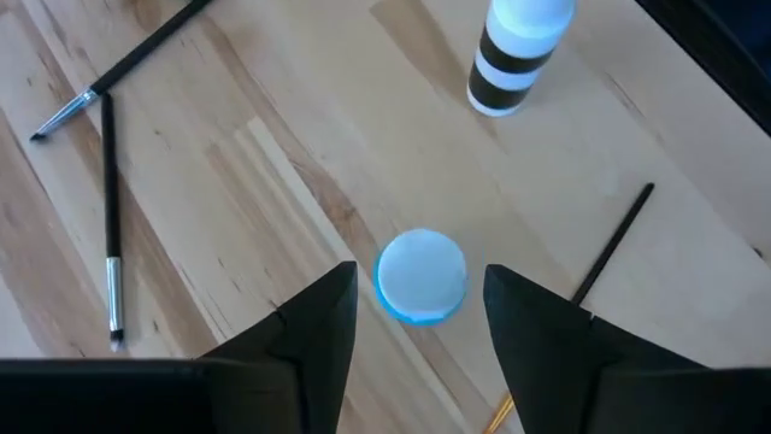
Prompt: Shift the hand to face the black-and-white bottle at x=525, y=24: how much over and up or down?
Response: 0.044m to the right, 0.076m up

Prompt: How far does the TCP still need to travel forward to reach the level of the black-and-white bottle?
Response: ~0.073m

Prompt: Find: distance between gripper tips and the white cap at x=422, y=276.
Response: ~0.006m

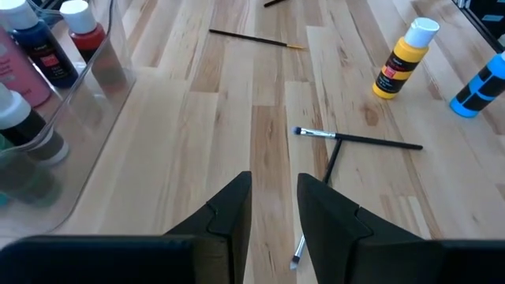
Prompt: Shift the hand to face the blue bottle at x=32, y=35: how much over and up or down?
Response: 0.244m to the left, 0.072m up

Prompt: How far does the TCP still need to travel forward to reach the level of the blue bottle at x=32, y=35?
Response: ~0.192m

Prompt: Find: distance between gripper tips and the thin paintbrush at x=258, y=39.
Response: ~0.348m

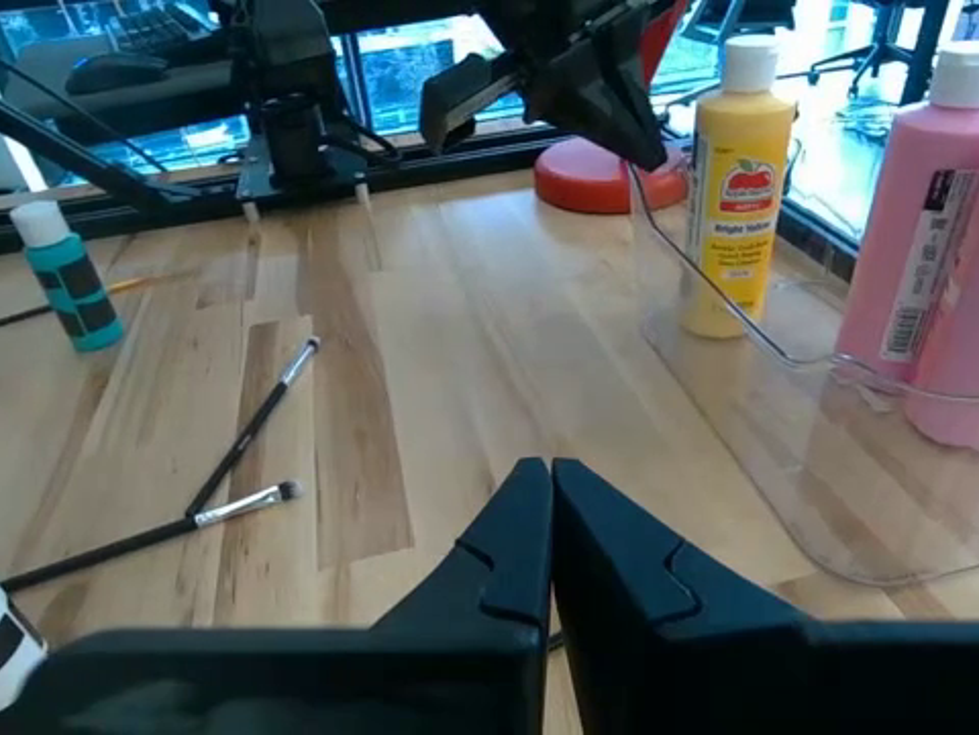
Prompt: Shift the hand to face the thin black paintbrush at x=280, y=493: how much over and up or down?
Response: 0.117m to the left, 0.117m down

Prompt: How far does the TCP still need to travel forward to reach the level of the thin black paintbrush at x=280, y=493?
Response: ~0.189m

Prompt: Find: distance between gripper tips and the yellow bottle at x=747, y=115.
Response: ~0.287m

